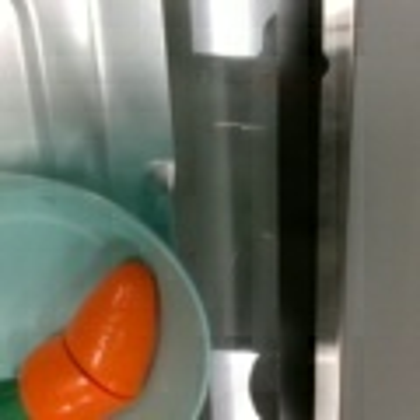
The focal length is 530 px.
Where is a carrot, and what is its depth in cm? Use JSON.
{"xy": [99, 344], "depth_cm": 19.2}
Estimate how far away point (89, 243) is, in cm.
20.5
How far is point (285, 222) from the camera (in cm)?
22.9
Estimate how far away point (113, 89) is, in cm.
19.5
